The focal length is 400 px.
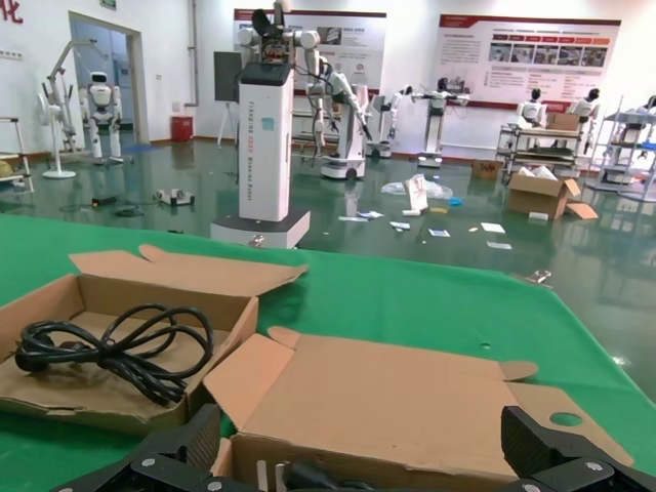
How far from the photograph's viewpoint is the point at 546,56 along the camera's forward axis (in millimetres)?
5936

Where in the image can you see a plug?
(297, 476)

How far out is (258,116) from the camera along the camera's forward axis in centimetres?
246.8

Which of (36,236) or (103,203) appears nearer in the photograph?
(36,236)

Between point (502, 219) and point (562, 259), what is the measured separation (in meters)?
1.097

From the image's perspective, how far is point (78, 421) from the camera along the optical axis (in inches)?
13.20

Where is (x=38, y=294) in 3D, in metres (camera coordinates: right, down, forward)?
(-0.339, 0.054, 0.462)

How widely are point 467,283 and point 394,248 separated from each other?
8.232 feet

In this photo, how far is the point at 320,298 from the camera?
0.610 m

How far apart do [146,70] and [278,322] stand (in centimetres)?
694.4

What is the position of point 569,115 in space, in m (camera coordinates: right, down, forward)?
(3.282, -1.827, 5.457)

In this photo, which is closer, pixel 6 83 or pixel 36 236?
pixel 36 236

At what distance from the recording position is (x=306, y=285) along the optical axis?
0.650 meters

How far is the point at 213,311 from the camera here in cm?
50.4

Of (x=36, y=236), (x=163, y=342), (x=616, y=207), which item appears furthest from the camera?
(x=616, y=207)

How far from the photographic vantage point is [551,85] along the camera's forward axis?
6.018 m

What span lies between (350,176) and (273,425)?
18.652ft

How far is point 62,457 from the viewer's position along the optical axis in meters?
0.320
